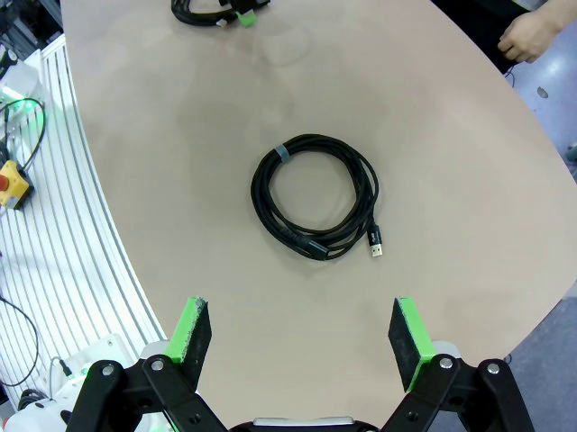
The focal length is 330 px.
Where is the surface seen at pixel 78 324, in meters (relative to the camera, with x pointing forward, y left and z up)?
(0.502, 0.393, -0.187)

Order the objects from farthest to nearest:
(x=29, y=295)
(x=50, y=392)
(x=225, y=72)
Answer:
(x=29, y=295) > (x=50, y=392) > (x=225, y=72)

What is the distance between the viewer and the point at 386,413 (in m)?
0.322

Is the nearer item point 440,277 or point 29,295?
point 440,277

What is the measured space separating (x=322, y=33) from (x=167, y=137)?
10.47 inches

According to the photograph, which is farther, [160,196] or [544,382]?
[544,382]

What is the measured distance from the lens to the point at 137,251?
0.371 meters

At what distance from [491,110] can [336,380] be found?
16.38 inches

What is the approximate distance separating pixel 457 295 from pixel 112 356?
54.1cm

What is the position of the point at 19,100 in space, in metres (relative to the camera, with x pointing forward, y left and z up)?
(0.585, 0.694, 0.321)

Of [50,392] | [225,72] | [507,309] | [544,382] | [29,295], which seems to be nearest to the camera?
[507,309]

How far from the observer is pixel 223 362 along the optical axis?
1.123ft

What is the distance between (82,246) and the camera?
0.532m

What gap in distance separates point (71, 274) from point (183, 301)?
1.106ft

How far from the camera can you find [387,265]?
354mm

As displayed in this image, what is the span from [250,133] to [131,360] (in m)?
0.421

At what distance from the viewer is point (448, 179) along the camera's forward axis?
369 millimetres

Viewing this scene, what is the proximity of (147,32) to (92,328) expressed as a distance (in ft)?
1.727

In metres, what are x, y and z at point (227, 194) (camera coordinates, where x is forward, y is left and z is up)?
(0.378, 0.072, 0.035)

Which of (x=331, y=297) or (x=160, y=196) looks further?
(x=160, y=196)

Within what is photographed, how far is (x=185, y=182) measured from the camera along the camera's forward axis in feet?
1.260

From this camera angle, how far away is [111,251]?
52.7 cm

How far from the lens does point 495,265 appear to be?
13.63 inches
